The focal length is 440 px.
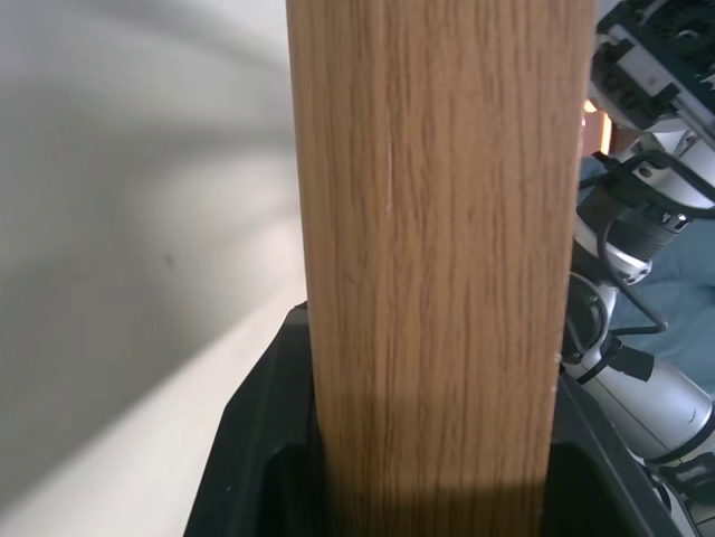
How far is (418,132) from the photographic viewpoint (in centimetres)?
5.3

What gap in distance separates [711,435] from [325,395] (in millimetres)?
354

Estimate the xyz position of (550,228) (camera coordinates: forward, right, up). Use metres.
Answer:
(0.056, 0.025, 0.005)

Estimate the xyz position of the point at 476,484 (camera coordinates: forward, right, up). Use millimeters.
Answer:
(58, 16, -29)

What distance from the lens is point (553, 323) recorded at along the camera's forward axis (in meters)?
0.058

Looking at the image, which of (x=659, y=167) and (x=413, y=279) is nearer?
(x=413, y=279)

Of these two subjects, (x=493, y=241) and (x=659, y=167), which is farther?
(x=659, y=167)

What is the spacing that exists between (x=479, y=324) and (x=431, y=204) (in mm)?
16

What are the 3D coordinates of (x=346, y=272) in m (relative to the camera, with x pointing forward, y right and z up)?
(0.056, -0.001, 0.000)

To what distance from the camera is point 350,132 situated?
54 millimetres

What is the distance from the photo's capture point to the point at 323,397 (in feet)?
0.198

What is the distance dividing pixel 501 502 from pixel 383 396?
0.073 ft

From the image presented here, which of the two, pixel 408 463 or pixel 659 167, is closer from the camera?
pixel 408 463

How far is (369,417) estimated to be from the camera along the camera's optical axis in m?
0.057

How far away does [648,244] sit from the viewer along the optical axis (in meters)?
0.284

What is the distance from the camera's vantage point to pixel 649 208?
0.901 feet

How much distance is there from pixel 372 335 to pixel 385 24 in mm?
37

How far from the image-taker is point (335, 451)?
0.060m

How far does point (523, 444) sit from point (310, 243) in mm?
39

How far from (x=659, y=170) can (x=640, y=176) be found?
0.010 metres

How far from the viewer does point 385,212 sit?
0.054 meters
